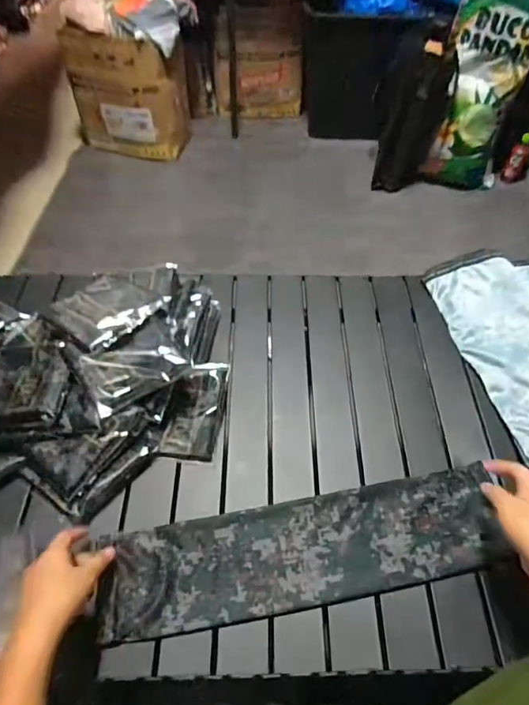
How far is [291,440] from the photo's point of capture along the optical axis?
0.609 metres

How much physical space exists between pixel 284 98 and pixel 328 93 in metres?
0.182

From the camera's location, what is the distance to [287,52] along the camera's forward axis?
1.909 m

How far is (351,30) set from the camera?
1811 mm

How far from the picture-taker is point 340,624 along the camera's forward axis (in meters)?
0.467

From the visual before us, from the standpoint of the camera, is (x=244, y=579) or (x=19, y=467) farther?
(x=19, y=467)

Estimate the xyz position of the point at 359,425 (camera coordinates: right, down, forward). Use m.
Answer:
(0.131, 0.103, 0.625)

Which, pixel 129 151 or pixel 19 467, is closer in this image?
pixel 19 467

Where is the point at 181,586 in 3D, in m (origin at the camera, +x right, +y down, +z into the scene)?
(-0.090, 0.257, 0.489)

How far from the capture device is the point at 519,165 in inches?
68.57

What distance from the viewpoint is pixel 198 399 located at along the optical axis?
62.3 centimetres

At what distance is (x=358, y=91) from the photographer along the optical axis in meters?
1.935

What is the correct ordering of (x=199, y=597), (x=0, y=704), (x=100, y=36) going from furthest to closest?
1. (x=100, y=36)
2. (x=199, y=597)
3. (x=0, y=704)

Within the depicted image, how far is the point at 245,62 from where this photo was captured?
6.263 ft

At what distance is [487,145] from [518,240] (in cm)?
34.8

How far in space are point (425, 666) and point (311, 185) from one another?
1768mm

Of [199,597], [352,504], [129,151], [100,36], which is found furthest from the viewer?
[129,151]

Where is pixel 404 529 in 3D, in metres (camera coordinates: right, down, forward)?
(0.165, 0.209, 0.519)

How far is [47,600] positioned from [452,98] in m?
1.774

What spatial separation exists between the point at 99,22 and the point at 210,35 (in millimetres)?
436

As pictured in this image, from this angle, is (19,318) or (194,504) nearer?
(194,504)

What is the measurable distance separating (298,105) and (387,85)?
365mm

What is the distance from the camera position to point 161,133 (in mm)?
1824
